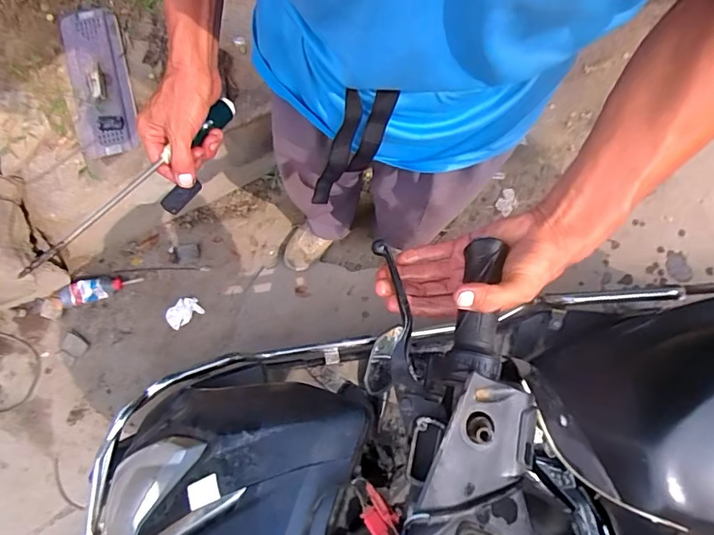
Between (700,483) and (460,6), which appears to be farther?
(700,483)

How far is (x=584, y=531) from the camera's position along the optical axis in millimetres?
535

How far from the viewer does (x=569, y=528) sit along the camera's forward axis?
0.545m

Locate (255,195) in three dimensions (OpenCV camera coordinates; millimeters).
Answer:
(-313, -221, 1427)

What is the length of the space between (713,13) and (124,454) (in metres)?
0.884

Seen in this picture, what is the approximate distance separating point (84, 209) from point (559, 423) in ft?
3.106

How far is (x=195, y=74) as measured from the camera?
481mm

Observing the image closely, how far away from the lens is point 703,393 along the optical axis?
0.739 metres

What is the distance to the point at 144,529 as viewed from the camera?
598 millimetres

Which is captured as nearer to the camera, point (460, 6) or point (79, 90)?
point (460, 6)

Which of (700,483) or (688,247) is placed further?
(688,247)

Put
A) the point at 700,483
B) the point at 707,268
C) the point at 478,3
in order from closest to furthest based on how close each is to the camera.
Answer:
the point at 478,3 → the point at 700,483 → the point at 707,268

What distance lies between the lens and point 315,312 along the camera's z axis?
1385 millimetres

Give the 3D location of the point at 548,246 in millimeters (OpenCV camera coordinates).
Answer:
(164, -19, 437)

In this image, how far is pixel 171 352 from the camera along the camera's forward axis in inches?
52.30

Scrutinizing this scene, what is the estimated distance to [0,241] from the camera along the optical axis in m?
0.859

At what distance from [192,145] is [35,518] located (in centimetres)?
125.4

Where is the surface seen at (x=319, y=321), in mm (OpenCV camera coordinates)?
(-114, 157, 1383)

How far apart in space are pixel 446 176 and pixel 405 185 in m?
0.085

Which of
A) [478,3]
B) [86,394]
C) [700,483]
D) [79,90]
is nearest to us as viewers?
[478,3]

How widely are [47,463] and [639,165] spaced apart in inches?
57.65

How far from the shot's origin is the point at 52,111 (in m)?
0.921

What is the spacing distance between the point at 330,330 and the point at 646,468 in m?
0.831
